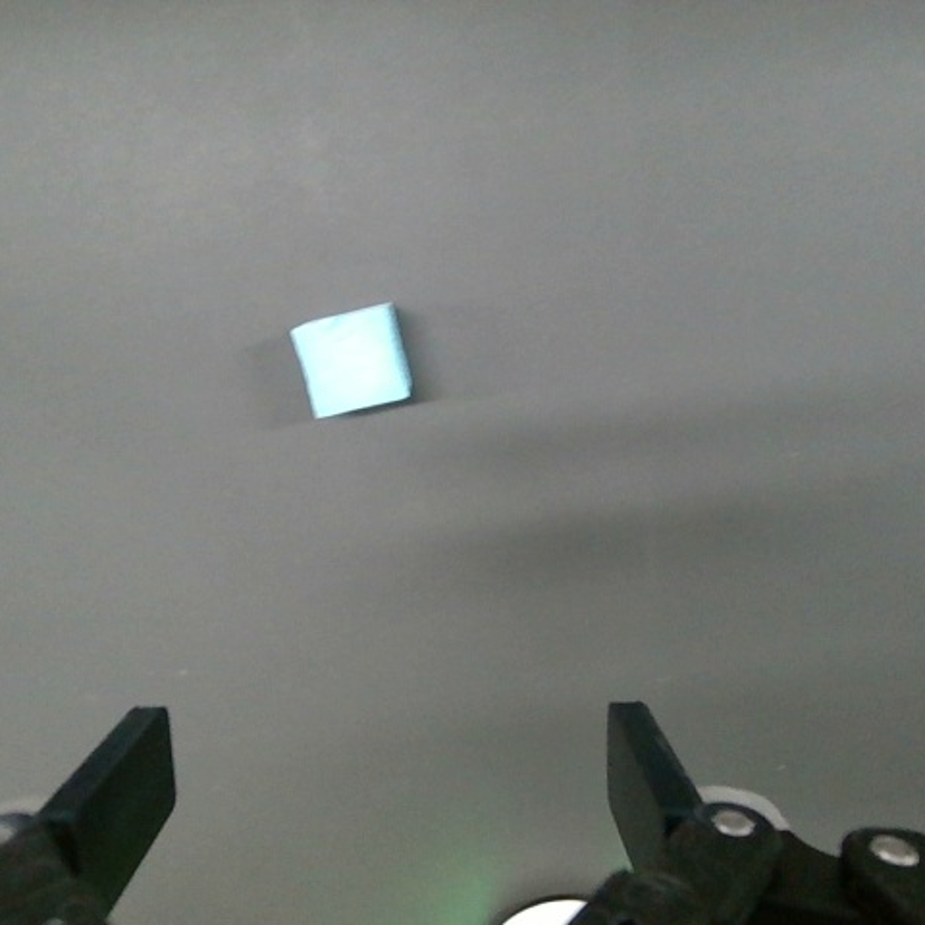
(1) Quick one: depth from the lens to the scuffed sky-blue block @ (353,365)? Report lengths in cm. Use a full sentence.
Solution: The distance from the camera to the scuffed sky-blue block @ (353,365) is 47.6 cm.
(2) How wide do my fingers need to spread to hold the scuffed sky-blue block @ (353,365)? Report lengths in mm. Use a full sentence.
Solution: Width-wise, the scuffed sky-blue block @ (353,365) comes in at 64 mm.
